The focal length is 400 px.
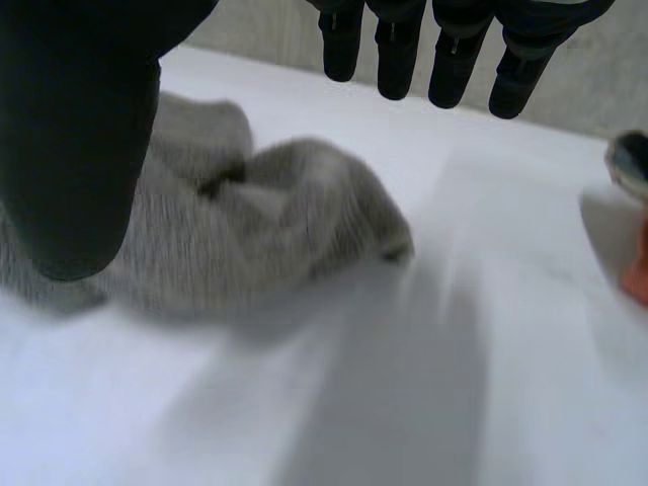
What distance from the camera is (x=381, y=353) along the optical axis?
198 millimetres

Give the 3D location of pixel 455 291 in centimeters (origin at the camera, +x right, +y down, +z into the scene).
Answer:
(8.2, 3.1, 24.3)

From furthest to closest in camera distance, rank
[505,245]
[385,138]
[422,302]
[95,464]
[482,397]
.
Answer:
[385,138] → [505,245] → [422,302] → [482,397] → [95,464]

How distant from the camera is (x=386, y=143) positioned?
42.7 cm

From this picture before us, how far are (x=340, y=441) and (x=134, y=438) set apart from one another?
3.15 inches

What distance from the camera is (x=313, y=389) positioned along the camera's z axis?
17.8 cm

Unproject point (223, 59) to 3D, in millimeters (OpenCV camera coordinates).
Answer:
(-164, -305, 671)

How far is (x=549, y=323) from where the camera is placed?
9.01 inches

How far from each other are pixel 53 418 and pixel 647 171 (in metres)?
0.393

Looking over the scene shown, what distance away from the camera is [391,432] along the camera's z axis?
6.50 inches

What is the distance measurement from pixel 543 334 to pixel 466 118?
1.315 ft

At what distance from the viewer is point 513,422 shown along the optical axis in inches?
6.89

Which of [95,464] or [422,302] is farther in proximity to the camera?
[422,302]

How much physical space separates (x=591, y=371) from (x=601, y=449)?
0.148 feet

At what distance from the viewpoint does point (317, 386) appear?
0.179m

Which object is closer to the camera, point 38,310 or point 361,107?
point 38,310

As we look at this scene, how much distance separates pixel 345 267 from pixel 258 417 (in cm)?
10.8

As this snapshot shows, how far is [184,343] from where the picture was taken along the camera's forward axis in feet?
0.622

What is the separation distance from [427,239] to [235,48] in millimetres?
576

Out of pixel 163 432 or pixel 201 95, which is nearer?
pixel 163 432

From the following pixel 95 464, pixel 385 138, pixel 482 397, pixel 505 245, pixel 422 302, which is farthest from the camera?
pixel 385 138

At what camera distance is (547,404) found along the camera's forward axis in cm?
18.5

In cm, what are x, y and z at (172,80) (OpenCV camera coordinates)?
(-19.6, -21.2, 52.7)
